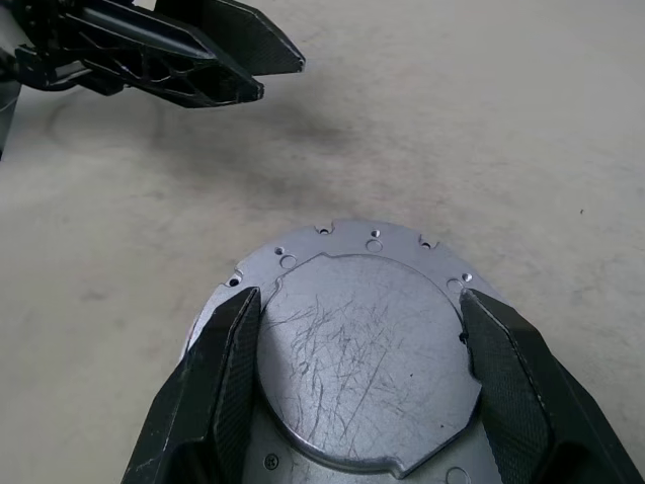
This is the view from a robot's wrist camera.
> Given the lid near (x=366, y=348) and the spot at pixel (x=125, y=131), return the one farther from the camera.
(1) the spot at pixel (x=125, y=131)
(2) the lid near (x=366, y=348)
1
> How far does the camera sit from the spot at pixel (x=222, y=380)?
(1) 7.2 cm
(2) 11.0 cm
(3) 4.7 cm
1
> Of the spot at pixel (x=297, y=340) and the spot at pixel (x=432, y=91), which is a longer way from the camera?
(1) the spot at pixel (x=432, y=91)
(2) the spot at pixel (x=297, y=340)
1
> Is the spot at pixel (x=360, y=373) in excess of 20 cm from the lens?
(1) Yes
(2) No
2
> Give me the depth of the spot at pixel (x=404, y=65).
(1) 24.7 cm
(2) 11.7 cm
1
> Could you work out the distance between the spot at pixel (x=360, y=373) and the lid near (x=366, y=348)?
0.6 cm
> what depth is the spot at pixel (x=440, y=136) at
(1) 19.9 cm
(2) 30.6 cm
1
